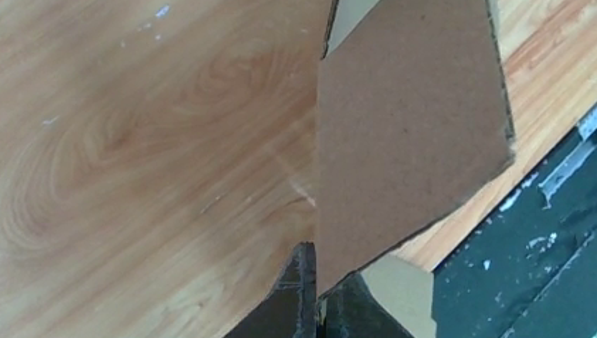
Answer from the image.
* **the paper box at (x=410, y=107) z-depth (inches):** 3.4
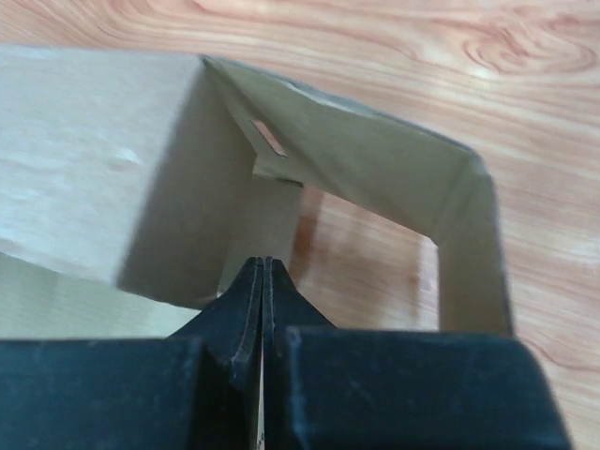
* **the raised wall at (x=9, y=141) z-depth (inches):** 3.2
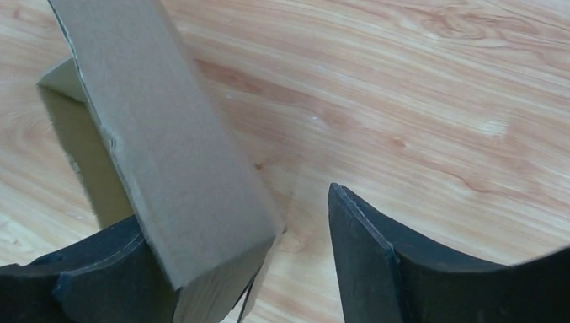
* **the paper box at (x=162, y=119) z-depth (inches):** 3.8
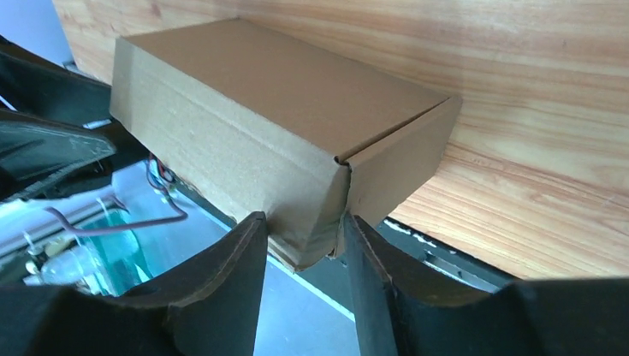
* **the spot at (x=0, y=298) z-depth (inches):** 1.3
